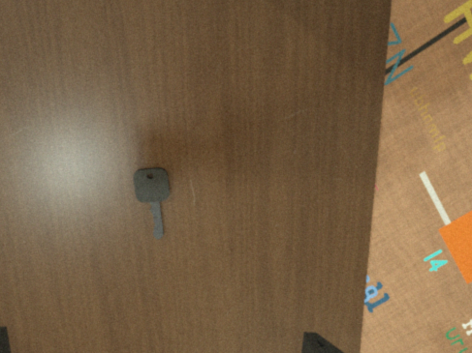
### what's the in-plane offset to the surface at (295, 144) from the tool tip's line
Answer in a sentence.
The end effector points straight at the surface at (295, 144) after shifting 0.07 metres right and 0.04 metres up.

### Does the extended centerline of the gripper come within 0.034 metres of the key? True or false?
True.

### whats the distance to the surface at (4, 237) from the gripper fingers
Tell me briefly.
Distance from the fingertips to the surface at (4, 237): 0.17 metres.

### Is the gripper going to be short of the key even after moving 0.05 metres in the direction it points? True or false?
True.

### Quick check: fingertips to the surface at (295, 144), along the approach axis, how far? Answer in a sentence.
Looking down the gripper's axis, the fingertips are behind the surface at (295, 144) by 0.13 metres.

